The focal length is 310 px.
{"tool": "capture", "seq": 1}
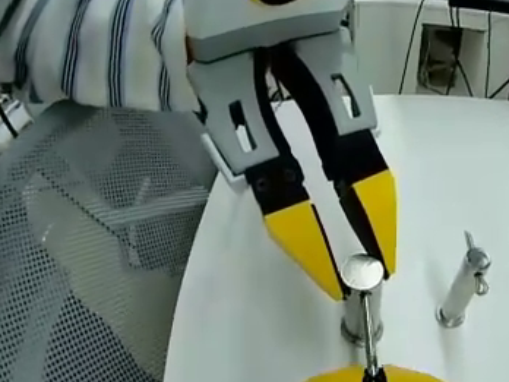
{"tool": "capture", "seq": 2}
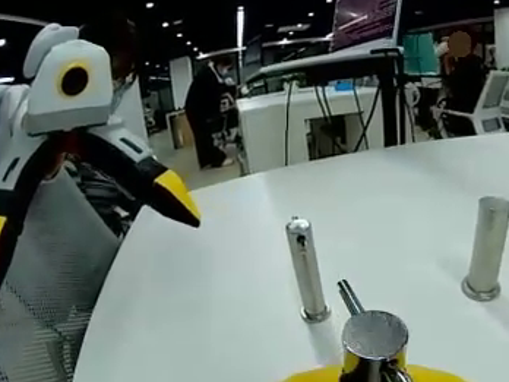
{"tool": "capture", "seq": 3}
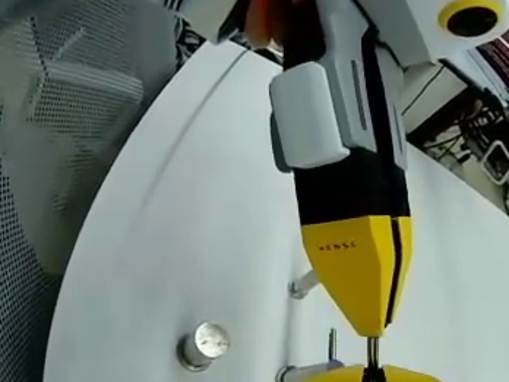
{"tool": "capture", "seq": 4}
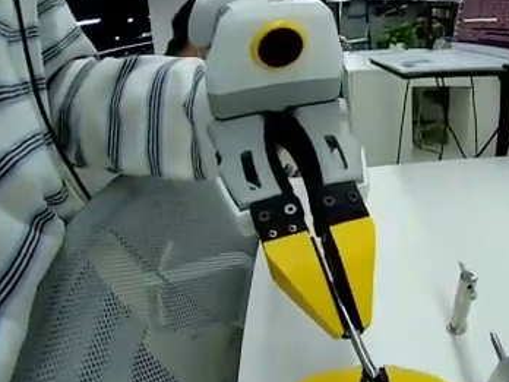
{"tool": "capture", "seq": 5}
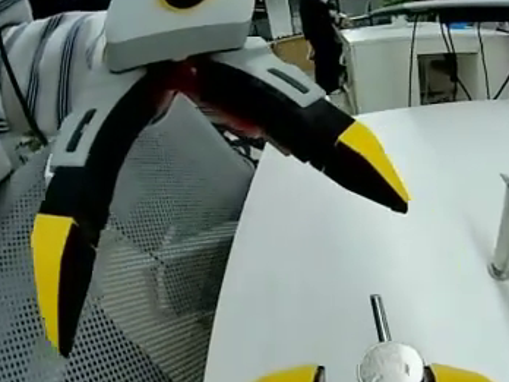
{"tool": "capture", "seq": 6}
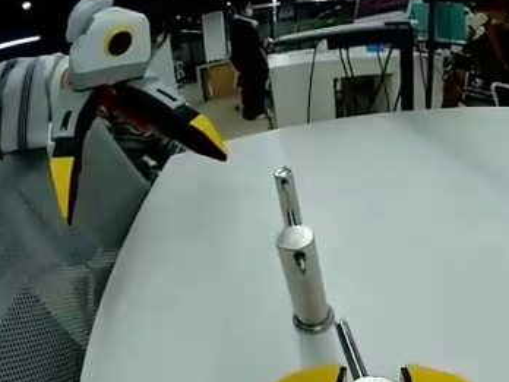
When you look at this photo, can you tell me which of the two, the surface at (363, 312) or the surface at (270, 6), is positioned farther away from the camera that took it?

the surface at (270, 6)

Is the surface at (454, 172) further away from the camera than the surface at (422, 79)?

no

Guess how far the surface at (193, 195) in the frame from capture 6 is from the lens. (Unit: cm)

about 38.4cm

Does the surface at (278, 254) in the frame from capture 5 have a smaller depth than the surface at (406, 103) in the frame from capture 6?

yes

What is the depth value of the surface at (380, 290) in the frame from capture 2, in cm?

about 18.3cm

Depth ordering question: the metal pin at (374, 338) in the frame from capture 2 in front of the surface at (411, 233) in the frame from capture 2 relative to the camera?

yes

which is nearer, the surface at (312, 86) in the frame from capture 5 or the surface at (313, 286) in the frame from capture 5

the surface at (312, 86) in the frame from capture 5

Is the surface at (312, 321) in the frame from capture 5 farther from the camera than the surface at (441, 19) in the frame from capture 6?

no

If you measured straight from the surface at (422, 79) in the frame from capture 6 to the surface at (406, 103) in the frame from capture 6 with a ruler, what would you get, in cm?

about 128.9cm

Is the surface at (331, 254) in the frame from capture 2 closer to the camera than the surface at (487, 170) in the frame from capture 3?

yes

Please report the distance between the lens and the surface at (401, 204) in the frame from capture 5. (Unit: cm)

about 13.2cm

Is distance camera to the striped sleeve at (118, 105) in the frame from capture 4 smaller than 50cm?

yes

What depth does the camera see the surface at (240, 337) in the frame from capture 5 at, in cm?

about 17.7cm

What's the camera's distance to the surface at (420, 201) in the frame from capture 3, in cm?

about 42.4cm

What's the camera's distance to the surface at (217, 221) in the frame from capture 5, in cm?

about 31.6cm

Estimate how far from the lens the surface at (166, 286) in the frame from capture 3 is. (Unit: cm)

about 22.0cm

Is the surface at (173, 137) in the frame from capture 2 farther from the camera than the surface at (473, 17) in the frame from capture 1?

yes

